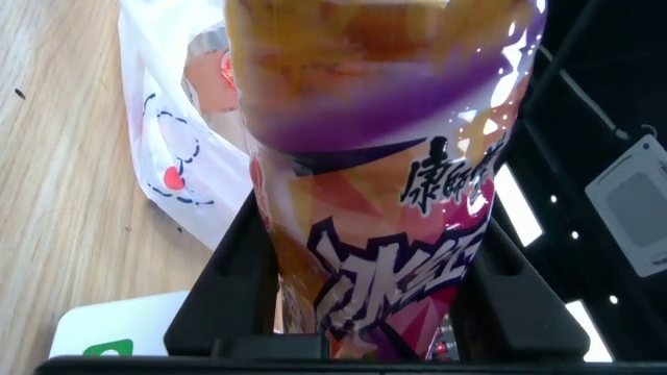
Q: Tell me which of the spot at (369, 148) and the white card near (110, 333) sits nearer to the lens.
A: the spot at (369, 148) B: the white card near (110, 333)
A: A
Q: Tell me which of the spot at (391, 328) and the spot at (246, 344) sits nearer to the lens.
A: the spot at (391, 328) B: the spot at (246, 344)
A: B
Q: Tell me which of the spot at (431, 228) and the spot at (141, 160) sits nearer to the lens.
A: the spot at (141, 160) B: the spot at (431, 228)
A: B
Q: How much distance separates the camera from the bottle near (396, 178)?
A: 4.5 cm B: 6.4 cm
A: B
